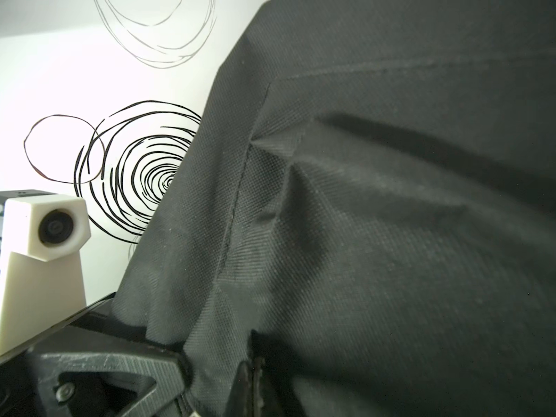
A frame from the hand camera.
Prompt: What's the additional depth of pixel (153, 262) compared with pixel (377, 128)? [cm] No need to be exact. Tell me briefly.
Response: 5 cm.

Prompt: Tell me the distance between the camera and pixel (330, 78). [cm] No need to be exact. Answer in a sentence.
Response: It's roughly 7 cm from the lens.

Prompt: Measure how far pixel (210, 314) and pixel (201, 166) are from each other. [cm] No need to be exact. Tell me briefly.
Response: Roughly 6 cm.

Prompt: Taking depth into account, what's the distance between pixel (377, 128) and pixel (153, 262)? [cm] No need to be exact. Tell me briefly.
Response: Straight line: 11 cm.

Prompt: How far off is pixel (201, 166) from whoever took this picture? [cm] No need to be exact. Answer in a sentence.
Response: It's about 10 cm away.

Prompt: i need the depth for pixel (210, 314)
[cm] No need to be exact. Answer in a sentence.
Response: The camera is 10 cm from pixel (210, 314).

Prompt: Tell me how far into the scene pixel (22, 202) sits, measured from the camera. [cm] No need to be exact. Answer in a sentence.
Response: The depth is 11 cm.

